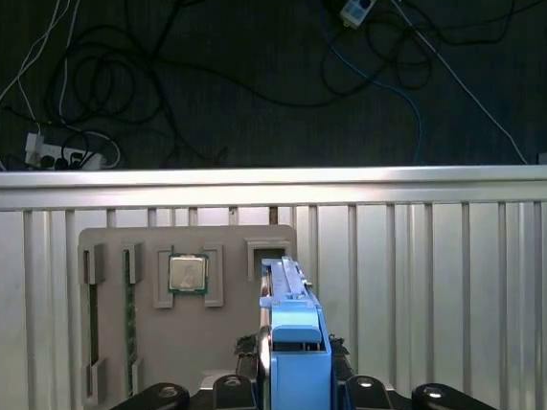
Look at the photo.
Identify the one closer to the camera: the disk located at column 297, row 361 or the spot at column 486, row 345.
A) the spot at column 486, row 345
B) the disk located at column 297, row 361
B) the disk located at column 297, row 361
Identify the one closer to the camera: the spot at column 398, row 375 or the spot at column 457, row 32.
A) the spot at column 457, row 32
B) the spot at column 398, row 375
B) the spot at column 398, row 375
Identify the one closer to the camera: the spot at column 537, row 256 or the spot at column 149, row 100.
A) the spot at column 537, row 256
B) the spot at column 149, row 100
A) the spot at column 537, row 256
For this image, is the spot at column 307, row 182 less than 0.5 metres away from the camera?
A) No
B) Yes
B) Yes
